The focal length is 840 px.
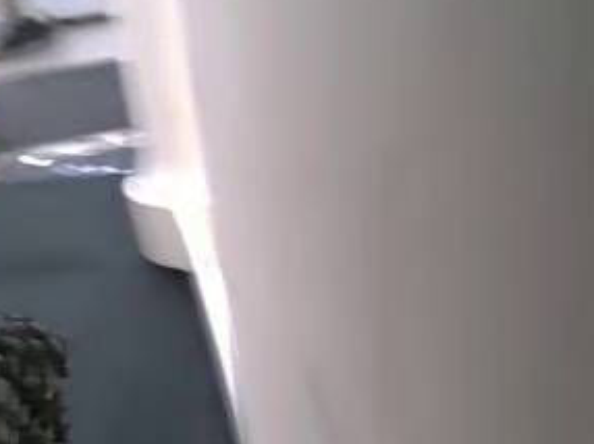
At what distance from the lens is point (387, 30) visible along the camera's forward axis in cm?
7.6

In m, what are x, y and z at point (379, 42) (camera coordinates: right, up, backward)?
(0.007, 0.016, -0.077)

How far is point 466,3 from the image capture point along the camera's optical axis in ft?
0.235

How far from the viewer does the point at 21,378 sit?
8.0 centimetres

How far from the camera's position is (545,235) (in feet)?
0.250

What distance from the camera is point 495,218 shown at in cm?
7.7

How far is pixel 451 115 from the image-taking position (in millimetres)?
76

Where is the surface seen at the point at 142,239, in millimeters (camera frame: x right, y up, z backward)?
(-68, -8, -368)

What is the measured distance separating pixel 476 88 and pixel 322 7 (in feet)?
0.053

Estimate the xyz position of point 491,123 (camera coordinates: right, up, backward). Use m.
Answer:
(0.016, 0.008, -0.074)

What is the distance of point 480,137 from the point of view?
7.5 cm

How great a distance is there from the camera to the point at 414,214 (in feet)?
0.265

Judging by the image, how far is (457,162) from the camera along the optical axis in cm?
7.7
